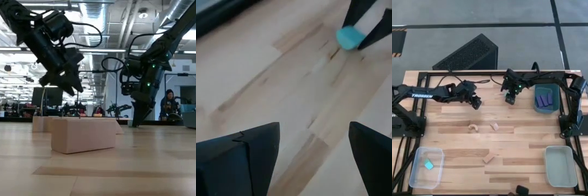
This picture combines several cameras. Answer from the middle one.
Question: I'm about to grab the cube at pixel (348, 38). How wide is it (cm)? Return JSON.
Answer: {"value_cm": 4}

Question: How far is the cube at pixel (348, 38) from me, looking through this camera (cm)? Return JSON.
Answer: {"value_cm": 25}

